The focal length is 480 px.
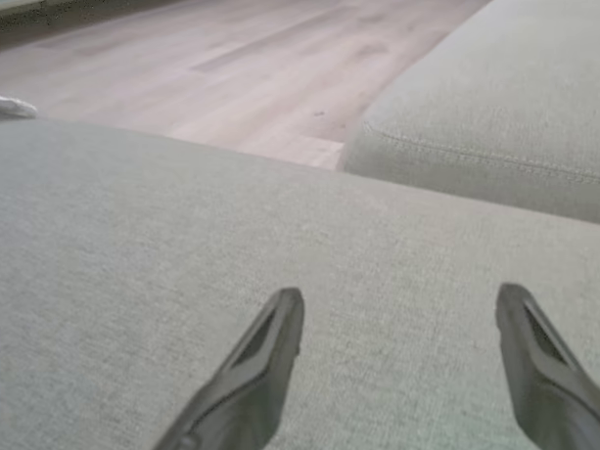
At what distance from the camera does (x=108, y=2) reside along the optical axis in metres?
2.723

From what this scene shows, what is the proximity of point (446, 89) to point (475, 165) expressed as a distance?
4.17 inches

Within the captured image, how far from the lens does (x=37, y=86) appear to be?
1658 millimetres

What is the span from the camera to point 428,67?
539 millimetres

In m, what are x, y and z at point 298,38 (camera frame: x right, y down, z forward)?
(0.001, -0.747, 2.033)

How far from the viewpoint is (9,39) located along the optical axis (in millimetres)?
2172

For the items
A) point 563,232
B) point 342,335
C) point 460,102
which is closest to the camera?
point 342,335

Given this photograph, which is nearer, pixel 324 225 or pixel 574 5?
pixel 324 225

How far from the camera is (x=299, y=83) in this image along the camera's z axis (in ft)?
5.205

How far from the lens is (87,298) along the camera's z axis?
20.3cm

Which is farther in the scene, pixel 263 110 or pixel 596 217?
pixel 263 110

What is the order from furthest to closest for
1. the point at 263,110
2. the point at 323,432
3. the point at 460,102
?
the point at 263,110, the point at 460,102, the point at 323,432

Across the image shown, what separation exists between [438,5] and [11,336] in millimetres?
2805

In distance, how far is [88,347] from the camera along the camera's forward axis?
0.589ft

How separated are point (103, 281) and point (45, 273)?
1.05 inches

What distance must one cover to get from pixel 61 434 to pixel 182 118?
130.2cm

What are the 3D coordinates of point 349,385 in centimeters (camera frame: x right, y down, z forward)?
(1.6, 5.2, 15.2)

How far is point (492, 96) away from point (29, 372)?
0.419 meters

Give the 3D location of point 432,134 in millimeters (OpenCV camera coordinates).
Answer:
(119, -82, 429)

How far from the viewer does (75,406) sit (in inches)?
6.21

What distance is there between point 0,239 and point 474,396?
22.1 cm

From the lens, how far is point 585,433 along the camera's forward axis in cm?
6.1
